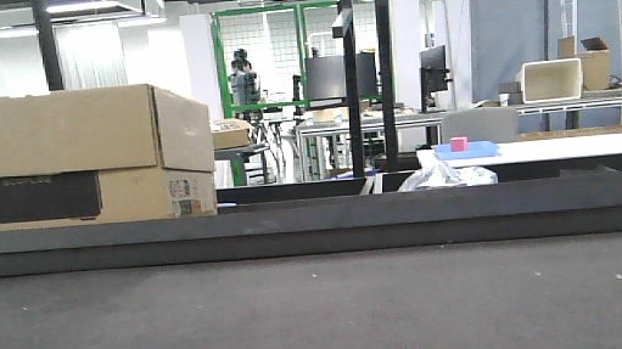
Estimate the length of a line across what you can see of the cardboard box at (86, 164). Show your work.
Actual size ≈ 20.9 cm
Edges: (81, 90), (90, 223)
Size in the image = √((90 - 81)² + (223 - 90)²) = 133 px
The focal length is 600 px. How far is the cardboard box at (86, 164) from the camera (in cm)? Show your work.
Distance from the camera = focal length × actual size / size in the image = 600 × 20.9 / 133 = 94.3 cm
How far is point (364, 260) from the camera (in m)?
0.88
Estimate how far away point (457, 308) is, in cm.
67.6
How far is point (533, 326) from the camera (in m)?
0.61
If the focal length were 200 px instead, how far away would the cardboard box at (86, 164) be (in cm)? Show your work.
Distance from the camera = focal length × actual size / size in the image = 200 × 20.9 / 133 = 31.4 cm
